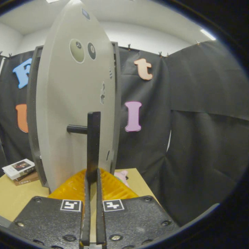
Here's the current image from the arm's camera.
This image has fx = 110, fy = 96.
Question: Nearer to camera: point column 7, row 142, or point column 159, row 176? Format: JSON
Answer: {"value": "point column 7, row 142"}

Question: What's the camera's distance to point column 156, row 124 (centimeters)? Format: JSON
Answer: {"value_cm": 114.8}

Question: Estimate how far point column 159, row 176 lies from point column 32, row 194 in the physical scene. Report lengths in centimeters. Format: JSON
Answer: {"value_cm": 137.6}

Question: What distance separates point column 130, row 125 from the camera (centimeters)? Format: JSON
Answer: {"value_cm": 108.3}

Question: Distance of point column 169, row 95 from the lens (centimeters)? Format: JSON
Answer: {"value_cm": 112.8}

